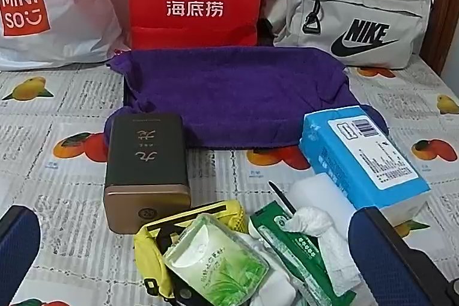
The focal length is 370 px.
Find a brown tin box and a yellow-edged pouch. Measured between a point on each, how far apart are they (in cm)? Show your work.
Brown tin box: pixel (147, 174), depth ≈ 33.9 cm
Yellow-edged pouch: pixel (150, 243), depth ≈ 29.9 cm
Gap in the image plane ≈ 5.4 cm
Depth gap = 33.9 − 29.9 = 4.0 cm
Total distance = √(gap in the image plane² + depth gap²) = √(5.4² + 4.0²) = 6.7 cm
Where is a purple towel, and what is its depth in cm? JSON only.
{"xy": [237, 95], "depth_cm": 55.5}
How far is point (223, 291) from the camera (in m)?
0.270
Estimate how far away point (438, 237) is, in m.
0.340
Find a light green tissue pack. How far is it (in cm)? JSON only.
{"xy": [217, 268], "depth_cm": 27.2}
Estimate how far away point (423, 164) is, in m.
0.440
